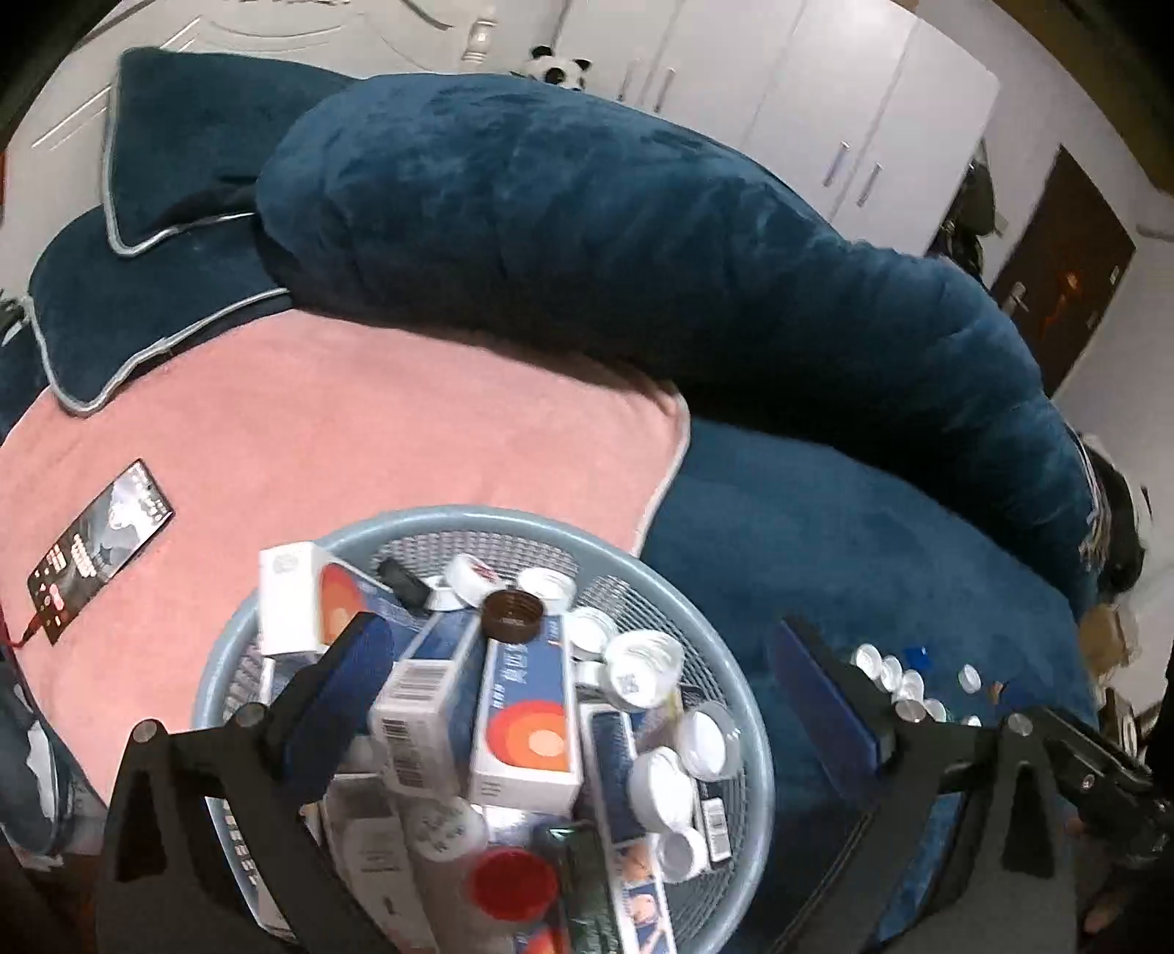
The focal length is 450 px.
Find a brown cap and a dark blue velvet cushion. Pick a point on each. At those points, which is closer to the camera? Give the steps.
Brown cap: pixel (511, 614), depth ≈ 20.1 cm
Dark blue velvet cushion: pixel (536, 213), depth ≈ 38.5 cm
Compare the depths: 20.1 < 38.5
Closer: brown cap
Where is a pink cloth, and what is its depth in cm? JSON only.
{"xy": [299, 425], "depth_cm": 32.1}
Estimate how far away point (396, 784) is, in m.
0.118
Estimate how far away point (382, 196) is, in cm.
37.3
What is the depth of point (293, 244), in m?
0.389
